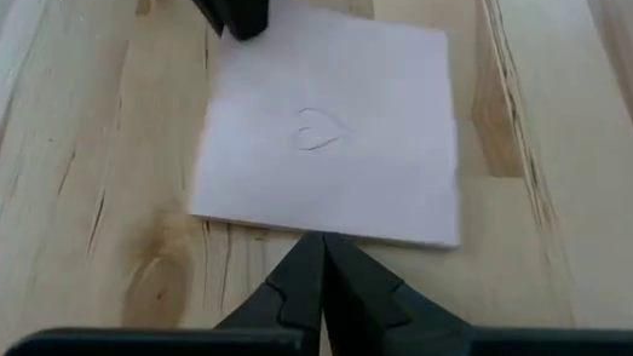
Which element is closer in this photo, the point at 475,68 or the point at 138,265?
the point at 138,265

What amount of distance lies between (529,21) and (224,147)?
124 mm

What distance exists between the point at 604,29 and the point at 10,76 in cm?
21.2

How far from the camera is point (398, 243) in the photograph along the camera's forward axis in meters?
0.110

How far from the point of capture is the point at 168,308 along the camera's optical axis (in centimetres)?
9.8

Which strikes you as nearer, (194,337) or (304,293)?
(194,337)

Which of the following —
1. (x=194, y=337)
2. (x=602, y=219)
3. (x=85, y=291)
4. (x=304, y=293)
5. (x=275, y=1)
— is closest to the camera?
(x=194, y=337)

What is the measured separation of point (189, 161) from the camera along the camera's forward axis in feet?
0.378

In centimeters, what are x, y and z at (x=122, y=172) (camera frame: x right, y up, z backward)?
(-5.7, 0.2, -11.2)

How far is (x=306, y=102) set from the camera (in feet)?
0.412

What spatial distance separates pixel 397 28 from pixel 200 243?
10.2 cm

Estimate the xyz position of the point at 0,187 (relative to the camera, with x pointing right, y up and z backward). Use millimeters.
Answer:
(-91, -3, -106)

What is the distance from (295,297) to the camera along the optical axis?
68 mm

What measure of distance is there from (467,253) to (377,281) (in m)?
0.048

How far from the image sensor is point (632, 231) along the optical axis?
0.121m

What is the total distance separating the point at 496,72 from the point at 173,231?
12.0 cm

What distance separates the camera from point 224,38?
0.434 ft

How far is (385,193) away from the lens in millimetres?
115

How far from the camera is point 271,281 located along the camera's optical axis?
0.241 feet

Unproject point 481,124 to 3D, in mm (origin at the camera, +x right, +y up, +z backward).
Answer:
(53, 17, -131)

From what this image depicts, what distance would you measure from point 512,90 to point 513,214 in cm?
4.6

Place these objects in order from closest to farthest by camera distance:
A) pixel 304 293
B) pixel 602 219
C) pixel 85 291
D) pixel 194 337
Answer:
1. pixel 194 337
2. pixel 304 293
3. pixel 85 291
4. pixel 602 219

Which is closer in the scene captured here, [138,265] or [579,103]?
[138,265]
